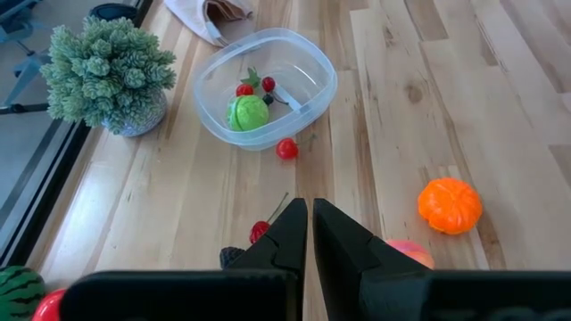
The span of the red ball from edge to edge is 2.7 cm.
The camera is separated from the tub by 41.9 cm.
